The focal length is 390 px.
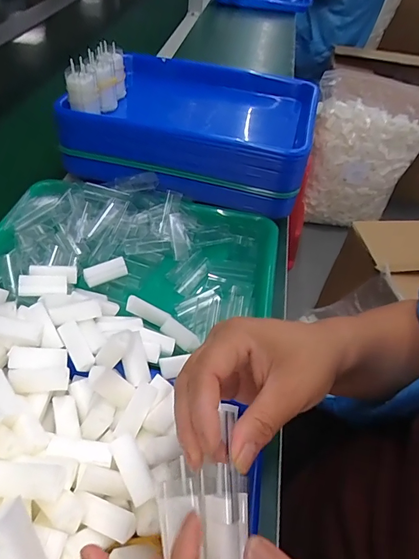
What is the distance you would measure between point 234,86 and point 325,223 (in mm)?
1206

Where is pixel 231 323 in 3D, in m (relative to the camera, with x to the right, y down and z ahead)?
(0.013, 0.027, 0.244)

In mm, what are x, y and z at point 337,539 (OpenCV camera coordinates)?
(97, 198, 309)

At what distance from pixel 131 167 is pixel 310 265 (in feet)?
4.235

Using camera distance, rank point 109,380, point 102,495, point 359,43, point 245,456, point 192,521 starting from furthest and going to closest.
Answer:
point 359,43 > point 109,380 > point 102,495 > point 245,456 > point 192,521

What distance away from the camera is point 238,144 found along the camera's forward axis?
1.527 ft

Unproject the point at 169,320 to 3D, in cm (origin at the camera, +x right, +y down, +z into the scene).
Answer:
(-4.1, 4.2, 39.7)

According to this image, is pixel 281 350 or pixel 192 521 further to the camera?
pixel 281 350

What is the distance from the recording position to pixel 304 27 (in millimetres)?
1687

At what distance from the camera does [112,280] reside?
16.75 inches

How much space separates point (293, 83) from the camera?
0.619 metres

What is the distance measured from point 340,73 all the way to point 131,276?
1322 millimetres

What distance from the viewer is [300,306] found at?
1722mm

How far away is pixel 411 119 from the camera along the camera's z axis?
152.2cm

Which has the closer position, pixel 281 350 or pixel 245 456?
pixel 245 456

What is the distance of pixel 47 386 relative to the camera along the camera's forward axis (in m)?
0.310

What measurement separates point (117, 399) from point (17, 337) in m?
0.099

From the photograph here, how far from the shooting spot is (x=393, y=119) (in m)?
1.506

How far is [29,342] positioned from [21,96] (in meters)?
1.914

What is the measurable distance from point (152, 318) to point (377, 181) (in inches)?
57.86

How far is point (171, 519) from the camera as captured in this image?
0.659 feet

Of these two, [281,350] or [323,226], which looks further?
[323,226]

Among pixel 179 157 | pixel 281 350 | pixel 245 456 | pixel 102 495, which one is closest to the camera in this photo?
pixel 245 456
